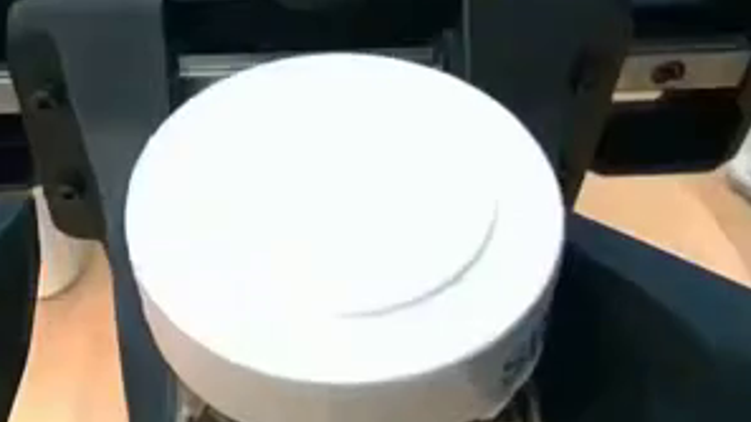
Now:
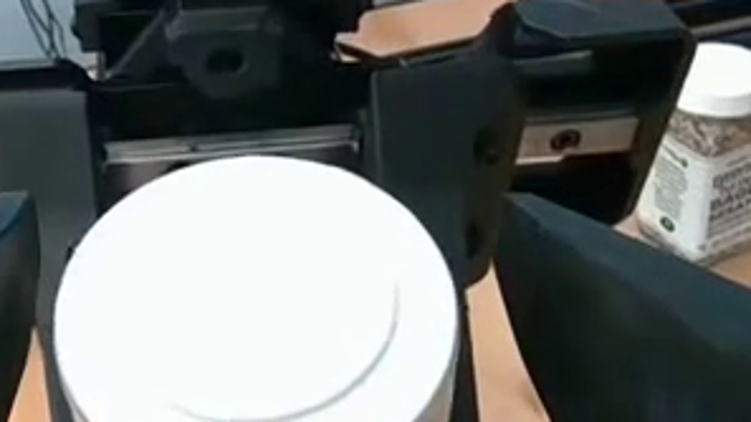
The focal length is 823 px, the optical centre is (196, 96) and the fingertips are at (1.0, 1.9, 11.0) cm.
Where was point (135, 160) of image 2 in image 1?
[209, 74]
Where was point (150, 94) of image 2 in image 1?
[227, 6]
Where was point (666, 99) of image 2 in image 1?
out of view
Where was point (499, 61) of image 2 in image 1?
out of view
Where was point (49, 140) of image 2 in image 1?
[123, 45]
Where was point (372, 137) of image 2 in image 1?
[461, 58]
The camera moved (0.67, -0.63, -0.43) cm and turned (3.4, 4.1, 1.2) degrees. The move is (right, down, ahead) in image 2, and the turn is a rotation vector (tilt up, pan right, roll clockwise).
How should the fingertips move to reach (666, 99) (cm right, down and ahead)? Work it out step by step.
Same point in image 1: out of view, so can't triangulate
Depth by eye: about 15.9 cm
Right of the camera = (x - centre x) * depth / focal length = (666 - 196) * 15.9 / 823 = 9.1 cm
Down from the camera = (y - centre y) * depth / focal length = (99 - 96) * 15.9 / 823 = 0.1 cm
From the fingertips = (right, down, depth) - fingertips = (9.1, 0.1, 15.9) - (1.0, 1.9, 11.0) = (8.1, -1.8, 4.9) cm
Is that point where the fingertips would close? no
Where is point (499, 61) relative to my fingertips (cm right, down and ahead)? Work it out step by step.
Same point in image 1: out of view, so can't triangulate
Depth by eye: about 14.3 cm
Right of the camera = (x - centre x) * depth / focal length = (499 - 196) * 14.3 / 823 = 5.3 cm
Down from the camera = (y - centre y) * depth / focal length = (61 - 96) * 14.3 / 823 = -0.6 cm
From the fingertips = (right, down, depth) - fingertips = (5.3, -0.6, 14.3) - (1.0, 1.9, 11.0) = (4.3, -2.5, 3.3) cm
Is that point where the fingertips would close? no
